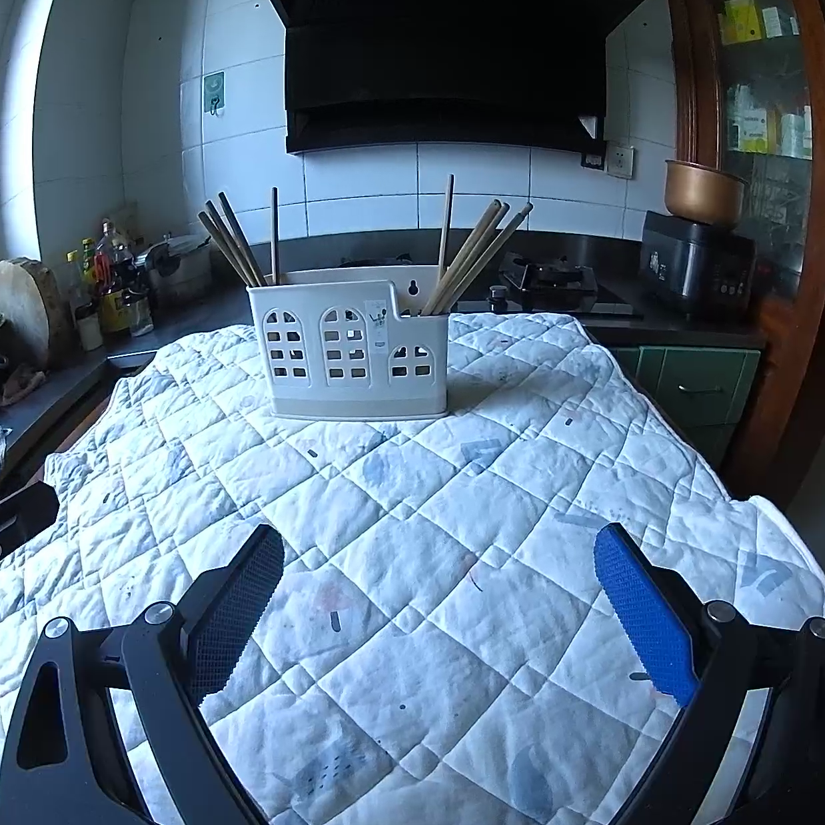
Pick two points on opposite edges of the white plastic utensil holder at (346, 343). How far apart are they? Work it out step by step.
Actual size ≈ 15.9 cm
Edge pixels: (347, 267), (351, 419)
Size in the image = √((351 - 347)² + (419 - 267)²) = 152 px
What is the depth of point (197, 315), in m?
0.875
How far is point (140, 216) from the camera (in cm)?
98.8
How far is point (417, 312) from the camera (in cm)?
42.2
